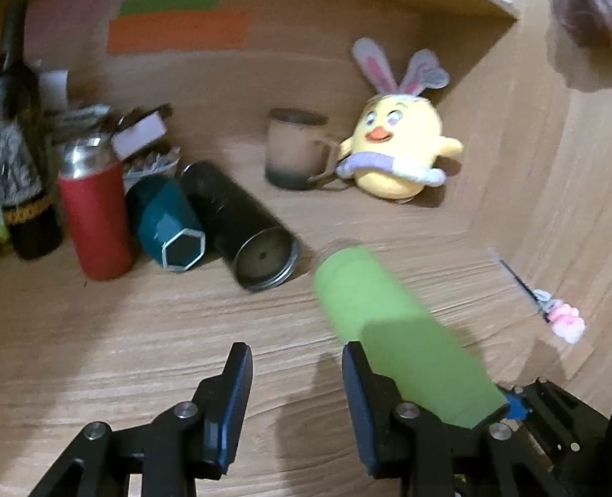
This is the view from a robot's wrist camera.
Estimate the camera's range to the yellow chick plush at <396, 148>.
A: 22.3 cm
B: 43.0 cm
B
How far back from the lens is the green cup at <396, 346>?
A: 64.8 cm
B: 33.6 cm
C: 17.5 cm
C
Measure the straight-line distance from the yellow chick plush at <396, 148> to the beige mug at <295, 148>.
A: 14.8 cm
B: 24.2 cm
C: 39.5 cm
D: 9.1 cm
A
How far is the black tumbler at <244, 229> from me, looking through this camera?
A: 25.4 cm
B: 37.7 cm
A
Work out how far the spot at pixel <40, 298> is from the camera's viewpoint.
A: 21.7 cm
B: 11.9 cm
A
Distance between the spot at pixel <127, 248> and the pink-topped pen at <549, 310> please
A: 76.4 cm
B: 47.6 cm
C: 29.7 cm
B
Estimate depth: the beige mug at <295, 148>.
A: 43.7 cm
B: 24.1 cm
A
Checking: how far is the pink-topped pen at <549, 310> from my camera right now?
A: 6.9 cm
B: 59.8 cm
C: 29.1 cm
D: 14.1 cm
C
